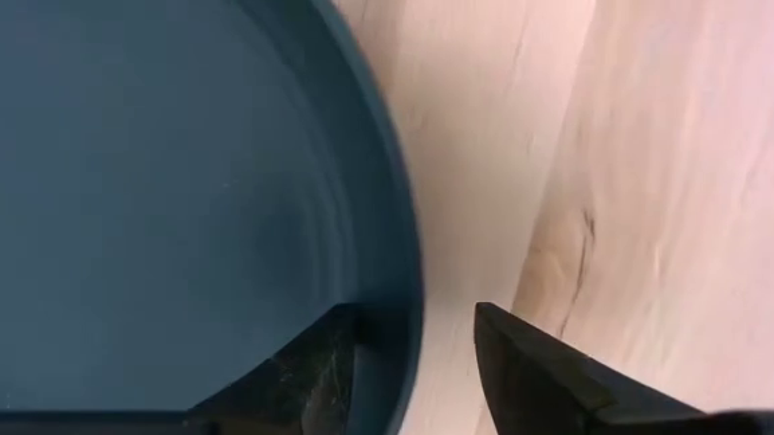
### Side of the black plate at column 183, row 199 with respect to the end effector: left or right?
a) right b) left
b

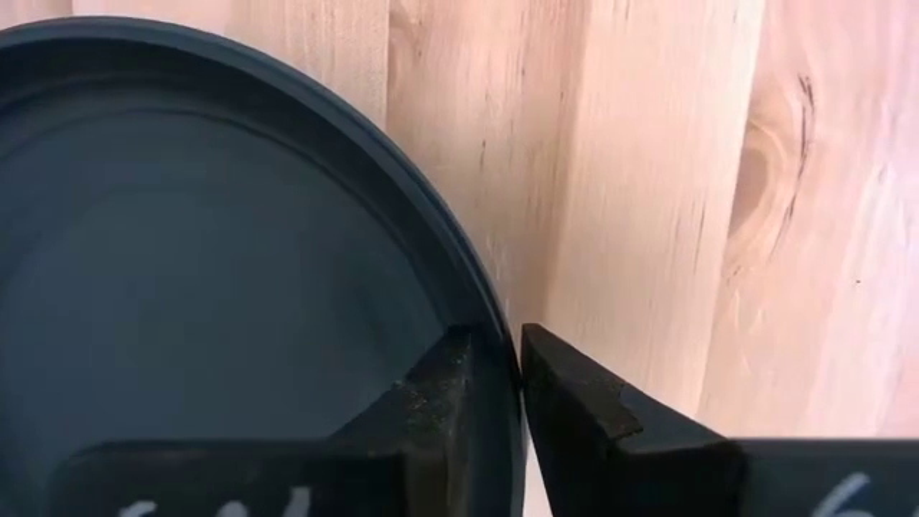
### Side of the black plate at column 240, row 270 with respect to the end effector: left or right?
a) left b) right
a

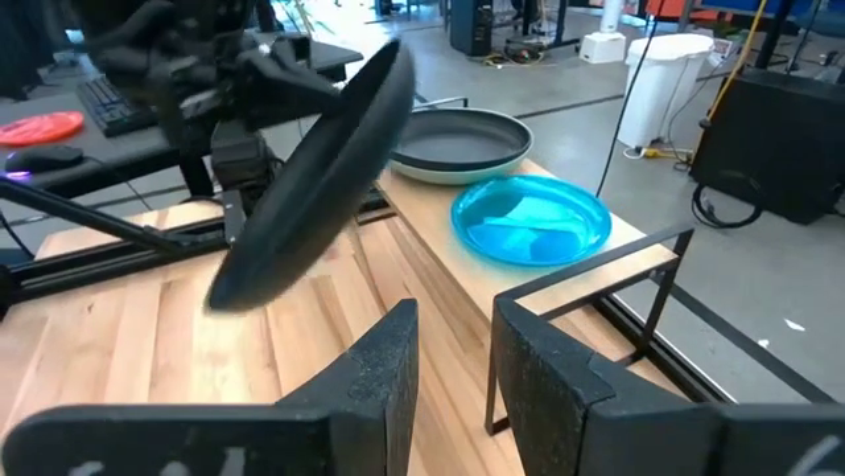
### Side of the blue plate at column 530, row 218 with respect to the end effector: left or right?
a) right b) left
a

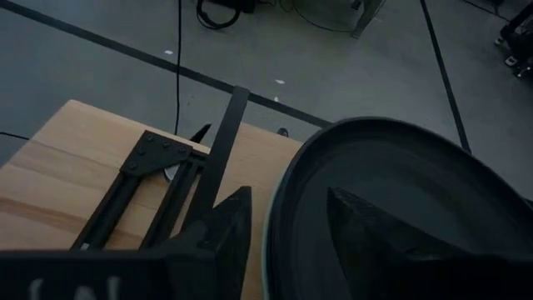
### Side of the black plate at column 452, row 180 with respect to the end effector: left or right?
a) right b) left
a

